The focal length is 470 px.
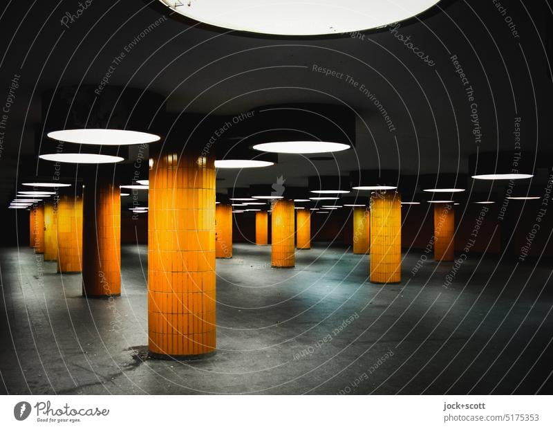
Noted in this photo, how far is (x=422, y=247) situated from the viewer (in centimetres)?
4834

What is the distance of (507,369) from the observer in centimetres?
920

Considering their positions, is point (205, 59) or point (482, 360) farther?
point (482, 360)

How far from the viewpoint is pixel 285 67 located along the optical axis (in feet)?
22.9

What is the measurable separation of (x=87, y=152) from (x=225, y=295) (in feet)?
31.9

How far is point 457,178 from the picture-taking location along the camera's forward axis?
70.8 feet

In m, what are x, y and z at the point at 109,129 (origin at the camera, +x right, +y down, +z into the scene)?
(-2.76, -1.40, 7.81)

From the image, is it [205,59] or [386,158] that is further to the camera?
[386,158]

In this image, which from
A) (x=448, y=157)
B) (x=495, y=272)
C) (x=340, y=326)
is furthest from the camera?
(x=495, y=272)

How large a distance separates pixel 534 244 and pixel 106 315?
36.6 meters

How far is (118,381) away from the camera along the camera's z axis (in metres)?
8.27

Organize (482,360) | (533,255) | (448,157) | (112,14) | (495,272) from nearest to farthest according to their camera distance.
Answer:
1. (112,14)
2. (482,360)
3. (448,157)
4. (495,272)
5. (533,255)

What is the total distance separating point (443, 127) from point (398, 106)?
9.00 ft

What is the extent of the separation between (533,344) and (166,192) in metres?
9.17

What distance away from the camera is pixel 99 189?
17781 millimetres

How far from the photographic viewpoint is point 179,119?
971 centimetres

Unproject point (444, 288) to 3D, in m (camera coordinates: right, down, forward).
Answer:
(7.20, 3.19, 20.25)

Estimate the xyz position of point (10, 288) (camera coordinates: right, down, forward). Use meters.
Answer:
(-11.40, 3.19, 20.22)

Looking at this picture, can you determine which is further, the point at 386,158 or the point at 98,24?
the point at 386,158

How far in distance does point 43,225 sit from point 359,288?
90.2 ft

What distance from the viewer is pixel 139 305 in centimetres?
1592

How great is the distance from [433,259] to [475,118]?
2717 cm

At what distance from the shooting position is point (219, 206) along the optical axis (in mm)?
38094
